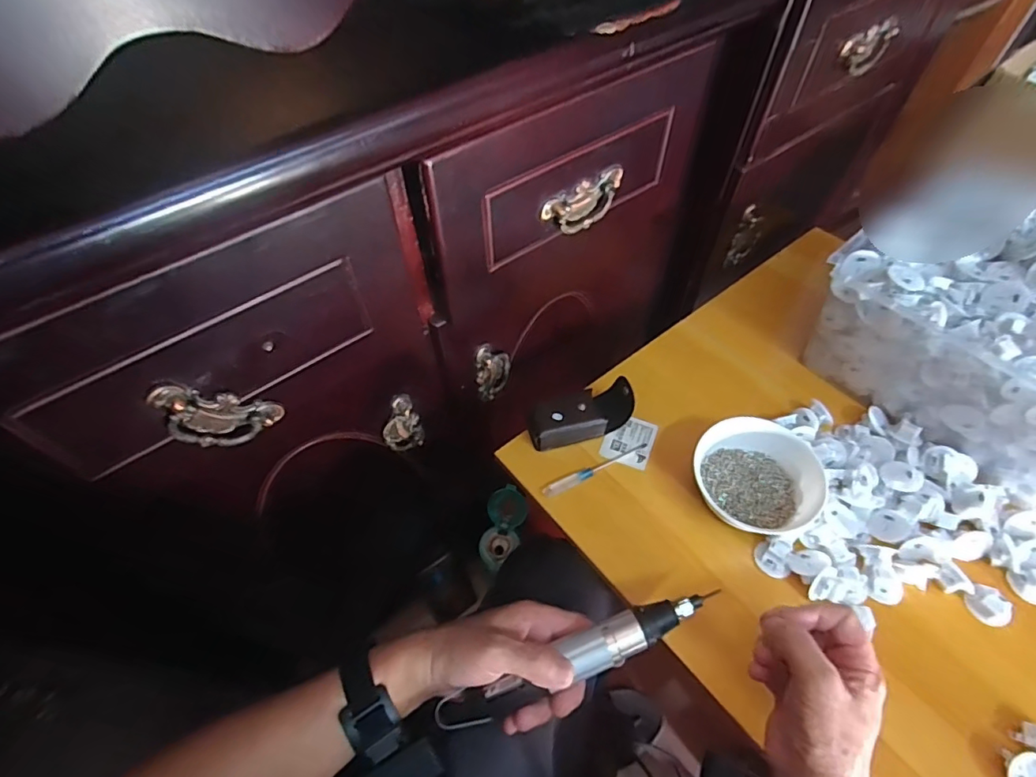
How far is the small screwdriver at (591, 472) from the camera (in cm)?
53.2
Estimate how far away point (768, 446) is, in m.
0.48
